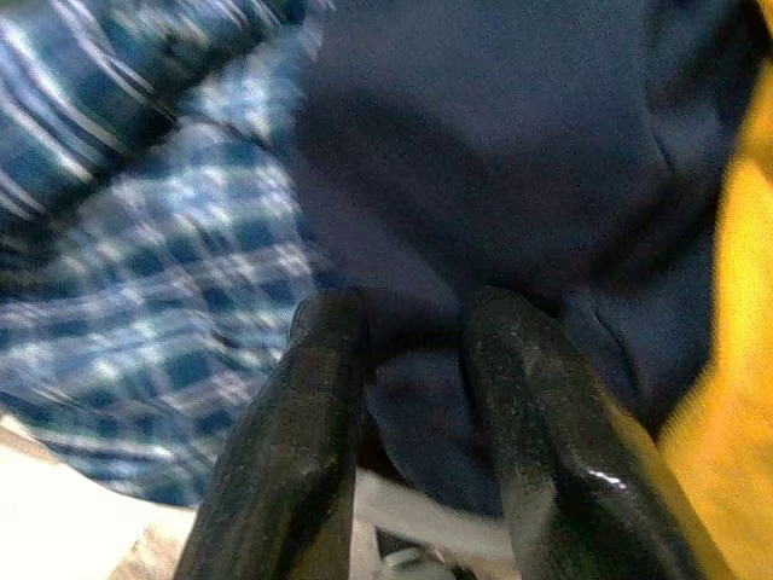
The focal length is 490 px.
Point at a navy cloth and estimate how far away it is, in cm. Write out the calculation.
Pixel: (533, 148)
Endpoints: (333, 256), (710, 256)
Size in the image = 710 - 333 = 377 px
Actual size ≈ 7.2 cm
Depth = focal length * actual size / size in the image = 490 * 7.2 / 377 = 9.4 cm
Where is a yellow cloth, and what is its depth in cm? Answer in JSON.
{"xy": [718, 435], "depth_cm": 8.4}
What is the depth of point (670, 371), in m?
0.09
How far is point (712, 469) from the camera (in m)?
0.09
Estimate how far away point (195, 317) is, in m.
0.13
